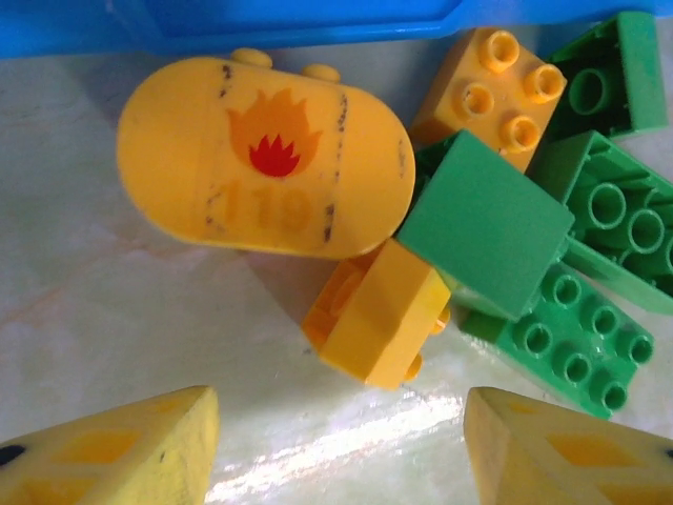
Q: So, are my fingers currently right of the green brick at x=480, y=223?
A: No.
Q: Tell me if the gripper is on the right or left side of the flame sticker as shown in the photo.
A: Right.
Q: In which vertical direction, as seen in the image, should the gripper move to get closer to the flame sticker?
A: Up.
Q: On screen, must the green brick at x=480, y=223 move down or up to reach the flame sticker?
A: Up.
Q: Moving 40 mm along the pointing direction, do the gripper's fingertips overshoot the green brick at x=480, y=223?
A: Yes.
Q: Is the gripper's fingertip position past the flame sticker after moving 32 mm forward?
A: Yes.
